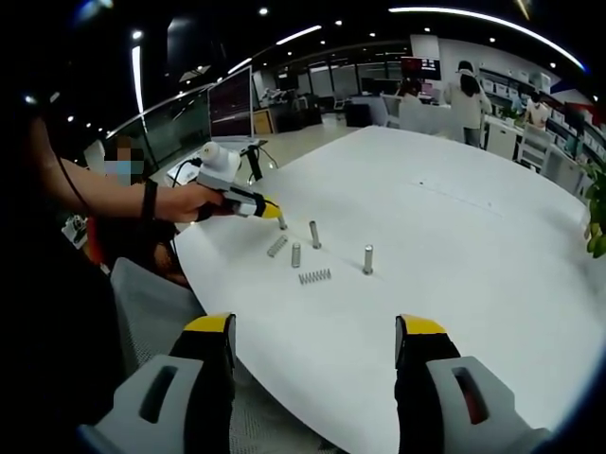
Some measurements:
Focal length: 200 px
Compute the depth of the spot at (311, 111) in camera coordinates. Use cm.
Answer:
About 461.1 centimeters
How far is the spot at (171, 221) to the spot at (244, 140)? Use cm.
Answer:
About 37.2 centimeters
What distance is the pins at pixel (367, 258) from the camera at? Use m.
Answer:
About 0.290 meters
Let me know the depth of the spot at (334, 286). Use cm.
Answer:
About 30.7 centimeters
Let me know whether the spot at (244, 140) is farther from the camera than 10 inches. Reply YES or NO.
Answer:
YES
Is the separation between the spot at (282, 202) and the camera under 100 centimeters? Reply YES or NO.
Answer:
YES
